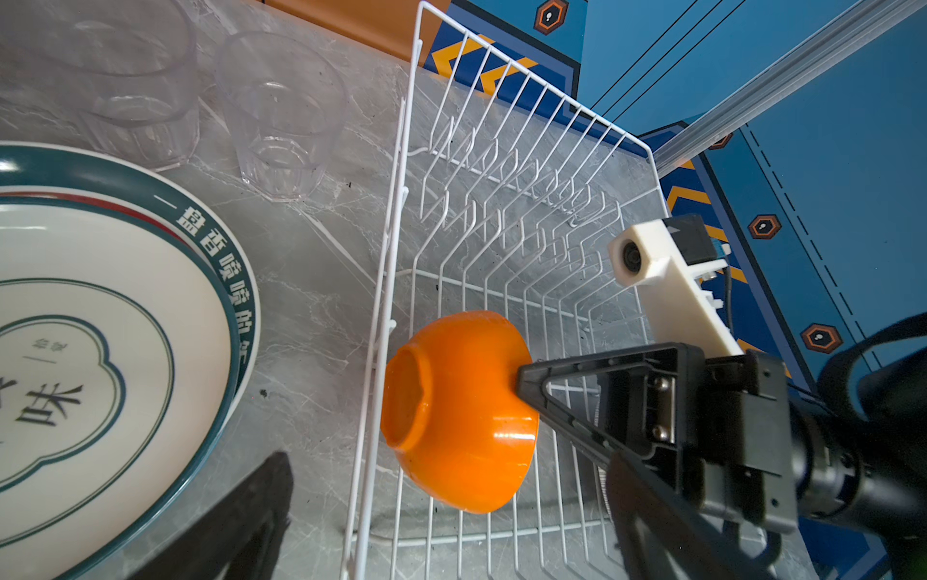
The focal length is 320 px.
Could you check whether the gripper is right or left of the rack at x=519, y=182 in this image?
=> left
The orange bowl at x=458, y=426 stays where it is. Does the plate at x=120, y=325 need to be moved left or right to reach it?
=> right
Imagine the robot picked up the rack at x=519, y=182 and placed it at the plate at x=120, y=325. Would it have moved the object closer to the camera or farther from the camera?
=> closer
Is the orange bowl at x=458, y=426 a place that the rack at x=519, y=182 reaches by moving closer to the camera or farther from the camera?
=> closer
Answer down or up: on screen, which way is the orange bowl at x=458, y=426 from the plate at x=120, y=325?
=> down
